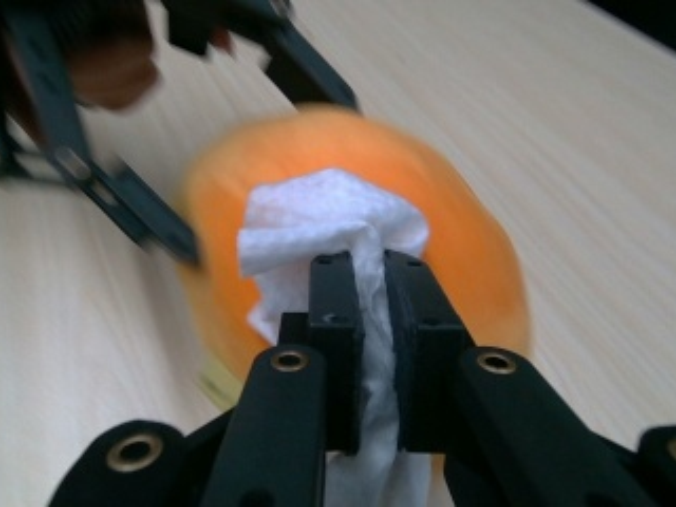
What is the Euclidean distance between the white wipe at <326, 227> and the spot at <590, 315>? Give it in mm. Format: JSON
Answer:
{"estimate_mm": 199}
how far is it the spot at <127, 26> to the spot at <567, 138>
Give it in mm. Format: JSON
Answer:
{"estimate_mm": 297}
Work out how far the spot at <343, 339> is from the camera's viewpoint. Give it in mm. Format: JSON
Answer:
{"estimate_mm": 73}
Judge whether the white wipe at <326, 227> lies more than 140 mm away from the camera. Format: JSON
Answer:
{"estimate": false}
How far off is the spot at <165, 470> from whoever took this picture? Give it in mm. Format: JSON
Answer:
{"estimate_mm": 52}
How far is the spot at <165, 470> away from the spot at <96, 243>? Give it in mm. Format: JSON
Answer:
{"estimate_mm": 216}
